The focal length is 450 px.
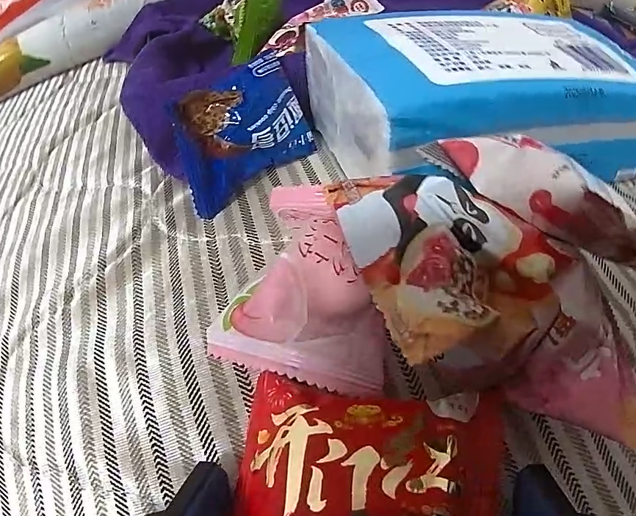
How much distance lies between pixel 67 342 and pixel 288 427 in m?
0.099

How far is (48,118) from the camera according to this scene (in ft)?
0.907

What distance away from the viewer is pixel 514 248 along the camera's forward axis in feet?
0.320

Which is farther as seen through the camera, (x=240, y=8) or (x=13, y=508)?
(x=240, y=8)

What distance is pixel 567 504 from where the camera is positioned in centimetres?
7.6

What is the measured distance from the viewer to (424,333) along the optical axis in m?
0.091

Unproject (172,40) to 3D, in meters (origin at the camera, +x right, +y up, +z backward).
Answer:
(-0.091, 0.138, -0.246)

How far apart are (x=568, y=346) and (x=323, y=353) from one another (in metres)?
0.064

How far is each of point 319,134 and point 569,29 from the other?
0.456ft

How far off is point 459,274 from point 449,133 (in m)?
0.063

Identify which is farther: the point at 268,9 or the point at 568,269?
the point at 268,9

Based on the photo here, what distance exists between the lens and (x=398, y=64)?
14.4 centimetres

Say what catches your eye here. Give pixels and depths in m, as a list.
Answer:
- blue snack packet (241, 128): 0.179 m
- striped tablecloth (12, 319): 0.160 m

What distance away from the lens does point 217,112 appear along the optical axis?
0.175m

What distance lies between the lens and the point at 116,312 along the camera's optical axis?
15.6cm

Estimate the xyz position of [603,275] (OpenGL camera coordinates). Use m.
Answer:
(0.110, -0.002, -0.151)

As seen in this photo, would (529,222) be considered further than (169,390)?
No

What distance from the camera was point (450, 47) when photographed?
0.498 ft
